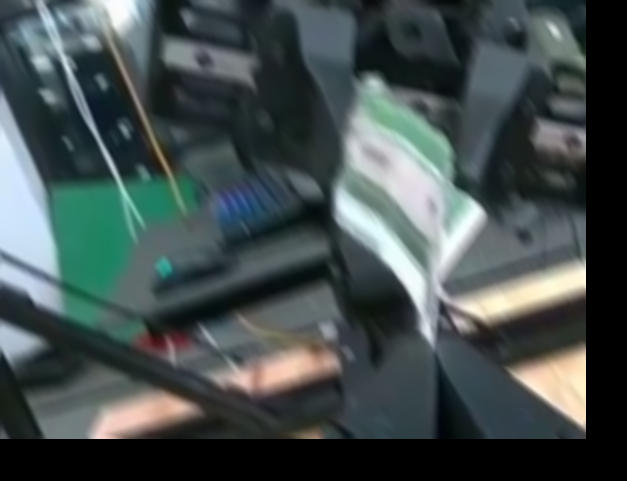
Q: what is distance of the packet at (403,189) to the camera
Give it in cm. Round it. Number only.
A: 13
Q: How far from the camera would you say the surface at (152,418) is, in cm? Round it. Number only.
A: 77
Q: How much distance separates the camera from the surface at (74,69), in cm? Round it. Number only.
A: 360
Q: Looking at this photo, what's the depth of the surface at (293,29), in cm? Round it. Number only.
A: 24
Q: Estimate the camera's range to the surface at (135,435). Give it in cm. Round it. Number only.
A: 72
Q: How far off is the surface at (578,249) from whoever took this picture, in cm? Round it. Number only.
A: 282
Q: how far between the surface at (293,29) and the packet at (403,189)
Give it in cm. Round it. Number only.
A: 13
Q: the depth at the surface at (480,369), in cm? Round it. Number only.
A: 9
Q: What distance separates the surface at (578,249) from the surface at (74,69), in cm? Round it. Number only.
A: 254
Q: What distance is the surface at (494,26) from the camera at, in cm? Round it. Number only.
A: 28
